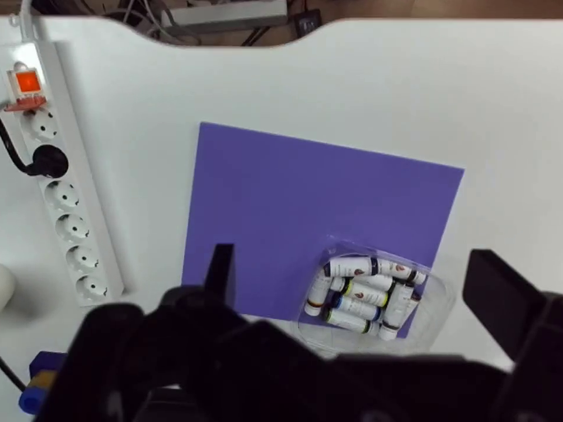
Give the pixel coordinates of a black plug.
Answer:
(51, 162)

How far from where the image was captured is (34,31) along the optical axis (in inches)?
18.34

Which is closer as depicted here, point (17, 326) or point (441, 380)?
point (441, 380)

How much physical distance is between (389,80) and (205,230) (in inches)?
11.36

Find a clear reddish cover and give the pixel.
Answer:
[26, 105]

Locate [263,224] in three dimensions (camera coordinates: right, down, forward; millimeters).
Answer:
(-23, 18, 554)

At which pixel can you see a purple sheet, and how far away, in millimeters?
(275, 194), 539 millimeters

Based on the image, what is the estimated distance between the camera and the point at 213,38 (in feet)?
3.802

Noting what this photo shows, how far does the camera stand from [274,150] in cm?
52.0

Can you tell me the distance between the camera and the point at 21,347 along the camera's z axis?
0.619 m

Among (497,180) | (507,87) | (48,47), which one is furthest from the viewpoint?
(497,180)

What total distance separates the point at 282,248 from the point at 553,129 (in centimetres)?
35.6

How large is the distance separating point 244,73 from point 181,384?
16.71 inches

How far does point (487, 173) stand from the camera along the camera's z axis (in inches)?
21.05

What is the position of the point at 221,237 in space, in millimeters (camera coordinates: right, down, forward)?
(-78, 35, 560)

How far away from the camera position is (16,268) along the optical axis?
1.875 feet

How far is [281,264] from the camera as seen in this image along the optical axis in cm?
57.5

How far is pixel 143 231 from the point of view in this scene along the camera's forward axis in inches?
21.92

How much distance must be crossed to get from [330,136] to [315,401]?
1.515ft

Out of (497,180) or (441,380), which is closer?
(441,380)
